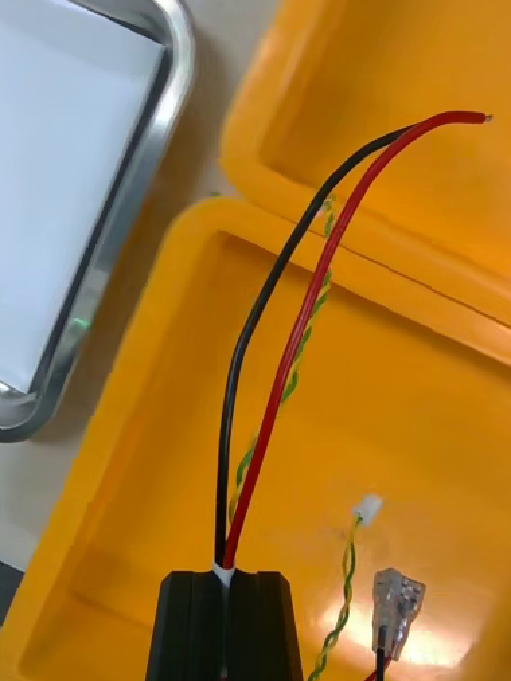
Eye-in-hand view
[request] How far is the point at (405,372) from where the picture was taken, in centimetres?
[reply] From where the picture was taken, the point at (405,372) is about 30.7 centimeters away.
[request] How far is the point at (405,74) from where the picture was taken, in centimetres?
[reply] From where the picture was taken, the point at (405,74) is about 26.7 centimeters away.
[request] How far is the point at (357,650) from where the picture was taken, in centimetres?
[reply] From where the picture was taken, the point at (357,650) is about 35.6 centimeters away.
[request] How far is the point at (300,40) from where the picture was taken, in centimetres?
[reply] From where the picture was taken, the point at (300,40) is about 20.6 centimeters away.
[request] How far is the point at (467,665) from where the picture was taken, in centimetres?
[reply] From where the picture was taken, the point at (467,665) is about 35.7 centimeters away.
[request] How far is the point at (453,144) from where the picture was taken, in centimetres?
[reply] From where the picture was taken, the point at (453,144) is about 27.4 centimeters away.
